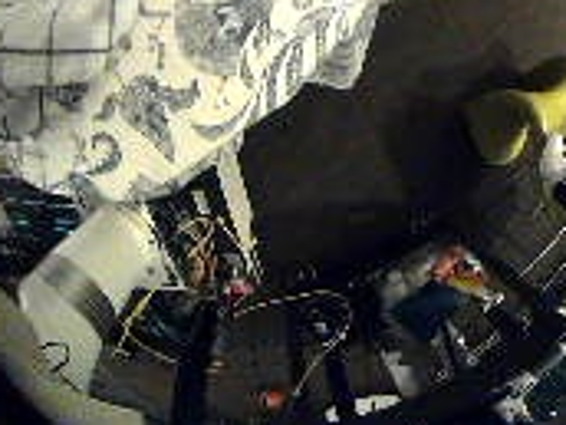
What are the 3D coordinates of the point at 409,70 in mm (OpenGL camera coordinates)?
(561, 600, -877)

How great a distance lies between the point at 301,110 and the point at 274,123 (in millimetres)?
124

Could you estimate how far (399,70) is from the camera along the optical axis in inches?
34.62

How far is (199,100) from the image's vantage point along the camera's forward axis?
0.683ft

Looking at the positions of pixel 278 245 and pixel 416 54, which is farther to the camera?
pixel 278 245

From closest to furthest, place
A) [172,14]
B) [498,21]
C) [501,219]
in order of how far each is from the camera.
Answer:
[172,14] → [498,21] → [501,219]

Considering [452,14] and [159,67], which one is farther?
[452,14]

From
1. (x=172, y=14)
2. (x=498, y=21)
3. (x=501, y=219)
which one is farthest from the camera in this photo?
(x=501, y=219)

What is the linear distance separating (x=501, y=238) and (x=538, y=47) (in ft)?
4.341

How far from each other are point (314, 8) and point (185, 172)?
0.655ft

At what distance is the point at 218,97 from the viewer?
20.6 centimetres

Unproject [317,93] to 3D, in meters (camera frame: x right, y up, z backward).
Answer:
(0.130, 0.476, -0.938)

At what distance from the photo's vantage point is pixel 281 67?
19.1 cm

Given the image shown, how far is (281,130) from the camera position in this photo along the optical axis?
1.018 metres

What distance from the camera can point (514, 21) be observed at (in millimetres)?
679

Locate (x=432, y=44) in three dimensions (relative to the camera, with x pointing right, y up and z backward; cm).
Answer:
(68.2, 72.7, -80.5)

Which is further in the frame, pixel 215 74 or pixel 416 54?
pixel 416 54

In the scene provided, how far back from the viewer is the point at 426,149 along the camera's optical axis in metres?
1.058

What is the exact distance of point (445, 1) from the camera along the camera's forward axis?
687 mm

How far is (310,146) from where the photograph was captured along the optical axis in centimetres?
105.3

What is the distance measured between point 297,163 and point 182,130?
0.894m

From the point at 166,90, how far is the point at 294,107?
0.843m

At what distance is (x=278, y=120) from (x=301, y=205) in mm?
410
